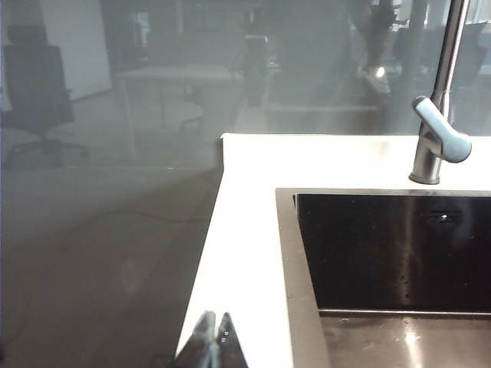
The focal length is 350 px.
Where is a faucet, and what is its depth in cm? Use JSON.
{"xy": [440, 142], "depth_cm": 47.7}
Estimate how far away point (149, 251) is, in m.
0.724
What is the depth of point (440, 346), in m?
0.487
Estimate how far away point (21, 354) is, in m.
0.834
